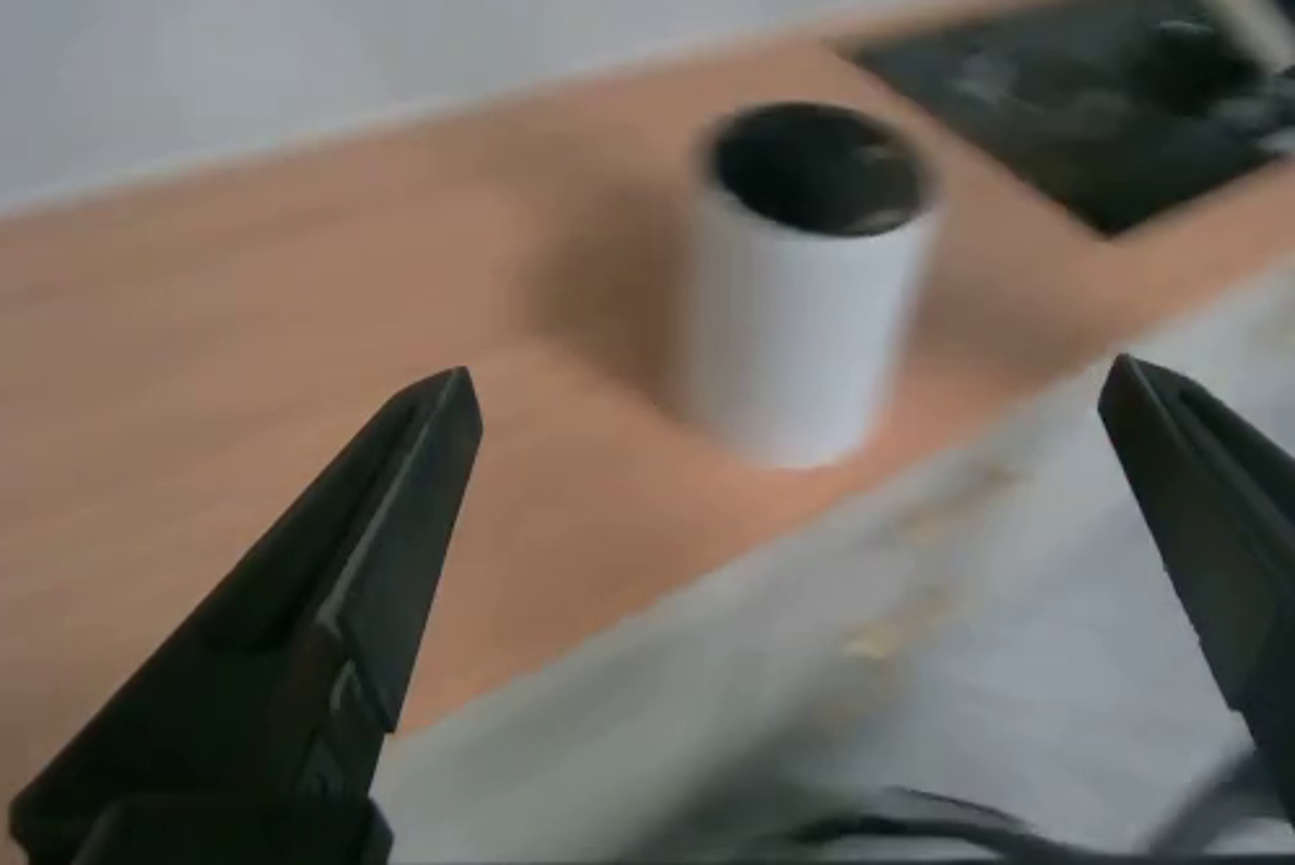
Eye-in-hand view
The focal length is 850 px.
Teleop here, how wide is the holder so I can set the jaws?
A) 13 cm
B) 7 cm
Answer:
A
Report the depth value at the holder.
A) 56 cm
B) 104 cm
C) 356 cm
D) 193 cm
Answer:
A
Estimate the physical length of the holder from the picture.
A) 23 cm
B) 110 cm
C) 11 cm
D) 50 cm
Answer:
A
